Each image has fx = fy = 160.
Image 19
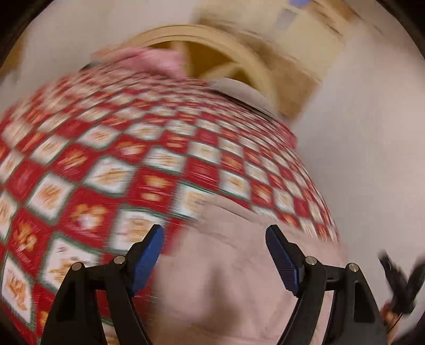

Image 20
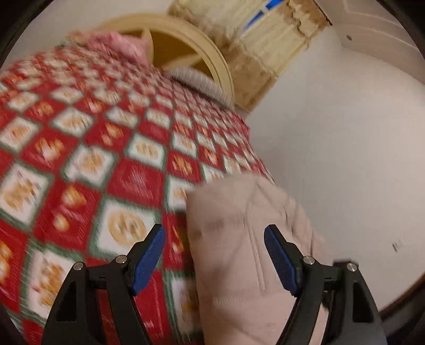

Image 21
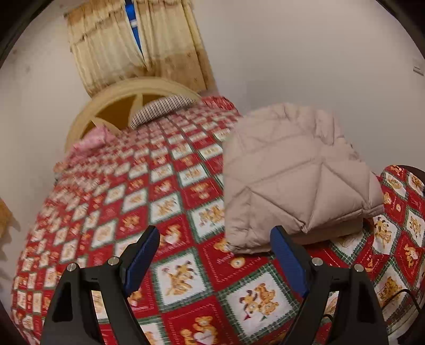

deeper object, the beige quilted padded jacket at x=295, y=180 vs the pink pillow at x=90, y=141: The pink pillow.
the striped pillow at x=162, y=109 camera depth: 135.3 cm.
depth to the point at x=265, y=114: 33.4 cm.
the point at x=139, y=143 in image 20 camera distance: 32.8 cm.
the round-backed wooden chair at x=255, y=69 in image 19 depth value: 125.3 cm.
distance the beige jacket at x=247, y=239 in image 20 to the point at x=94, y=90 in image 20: 56.5 cm.
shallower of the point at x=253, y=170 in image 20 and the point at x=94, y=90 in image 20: The point at x=94, y=90 in image 20.
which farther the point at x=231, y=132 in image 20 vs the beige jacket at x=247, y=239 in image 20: The point at x=231, y=132 in image 20.
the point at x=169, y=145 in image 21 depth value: 73.0 cm.
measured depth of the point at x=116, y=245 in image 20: 16.5 cm.
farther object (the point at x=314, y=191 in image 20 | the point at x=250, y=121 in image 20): The point at x=250, y=121 in image 20.
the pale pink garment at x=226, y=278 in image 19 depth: 23.4 cm.
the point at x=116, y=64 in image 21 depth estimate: 121.0 cm.
